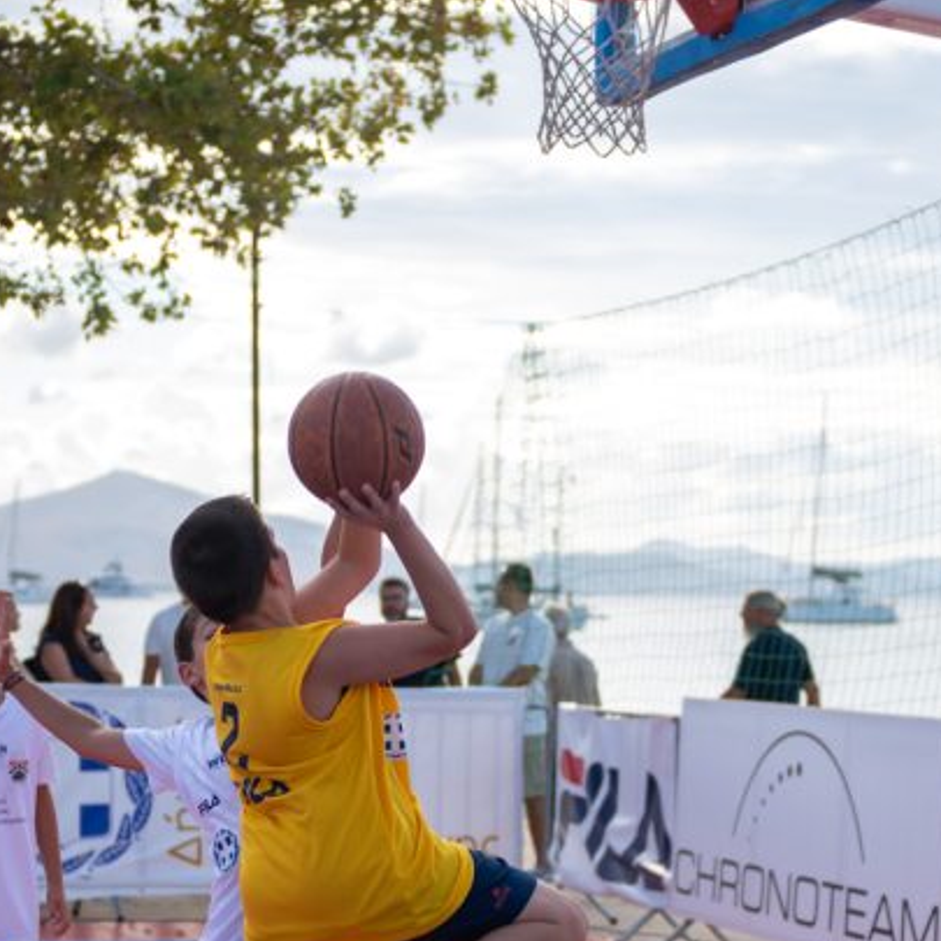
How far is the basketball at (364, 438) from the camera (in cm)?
590.6
